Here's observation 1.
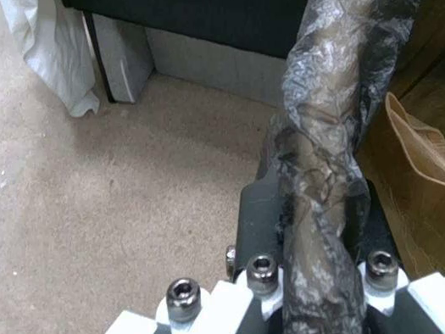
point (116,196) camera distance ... 80 cm.
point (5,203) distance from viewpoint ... 82 cm.
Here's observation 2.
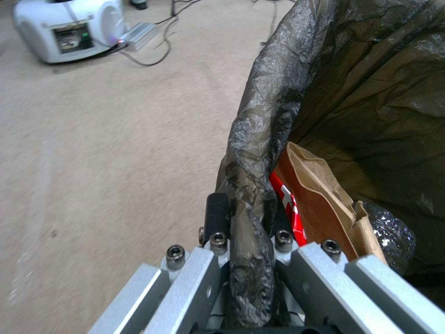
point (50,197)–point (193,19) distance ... 128 cm.
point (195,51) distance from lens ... 132 cm.
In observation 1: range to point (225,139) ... 85 cm.
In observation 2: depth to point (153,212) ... 70 cm.
